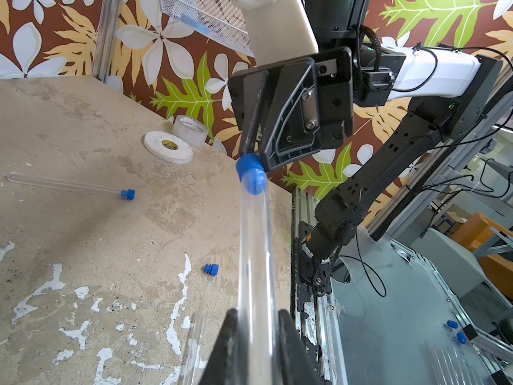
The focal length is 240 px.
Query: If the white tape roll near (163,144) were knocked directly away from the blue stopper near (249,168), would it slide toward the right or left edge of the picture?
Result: Left
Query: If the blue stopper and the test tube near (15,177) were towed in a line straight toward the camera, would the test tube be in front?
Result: No
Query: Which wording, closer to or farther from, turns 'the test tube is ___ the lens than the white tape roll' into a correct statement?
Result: Closer to
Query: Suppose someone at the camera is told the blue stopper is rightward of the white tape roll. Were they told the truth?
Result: Yes
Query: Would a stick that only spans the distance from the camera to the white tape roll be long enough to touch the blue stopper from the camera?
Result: Yes
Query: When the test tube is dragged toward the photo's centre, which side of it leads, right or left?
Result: Right
